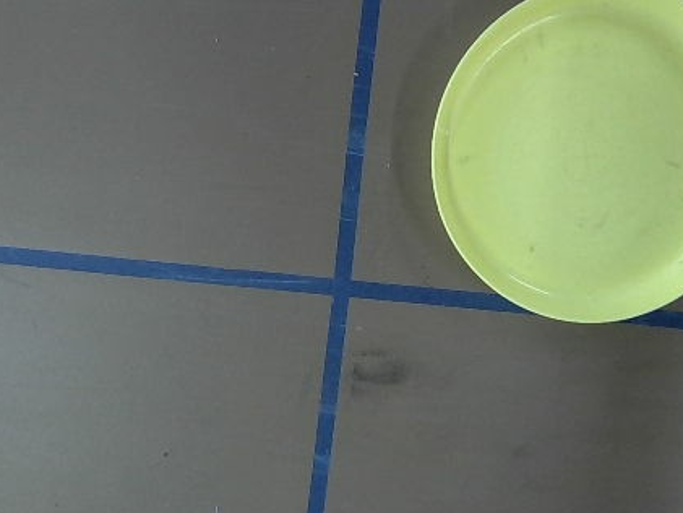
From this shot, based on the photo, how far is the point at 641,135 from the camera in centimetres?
43.5

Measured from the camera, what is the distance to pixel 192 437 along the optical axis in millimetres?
437

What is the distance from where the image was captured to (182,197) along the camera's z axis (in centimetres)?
42.3

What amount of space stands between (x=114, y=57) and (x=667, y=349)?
36.1 centimetres

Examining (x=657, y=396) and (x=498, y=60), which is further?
(x=657, y=396)

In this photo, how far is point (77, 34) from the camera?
16.17 inches

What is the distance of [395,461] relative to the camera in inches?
17.61

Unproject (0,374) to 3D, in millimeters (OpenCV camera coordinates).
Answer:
(-198, 68, 426)

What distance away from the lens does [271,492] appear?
444 millimetres

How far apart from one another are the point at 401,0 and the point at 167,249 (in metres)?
0.190

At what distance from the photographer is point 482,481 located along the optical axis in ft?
1.484

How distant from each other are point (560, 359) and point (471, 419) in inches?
2.50

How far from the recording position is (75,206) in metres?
0.419

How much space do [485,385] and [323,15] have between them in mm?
232

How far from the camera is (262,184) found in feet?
1.396

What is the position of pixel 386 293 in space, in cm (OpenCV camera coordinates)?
(2.6, 2.1, 43.7)

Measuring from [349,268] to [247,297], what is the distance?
61mm

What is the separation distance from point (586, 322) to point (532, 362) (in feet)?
0.129

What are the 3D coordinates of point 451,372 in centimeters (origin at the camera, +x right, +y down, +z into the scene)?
(6.5, 6.9, 44.4)

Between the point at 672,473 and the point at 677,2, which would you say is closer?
the point at 677,2

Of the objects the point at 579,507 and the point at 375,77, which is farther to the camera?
the point at 579,507
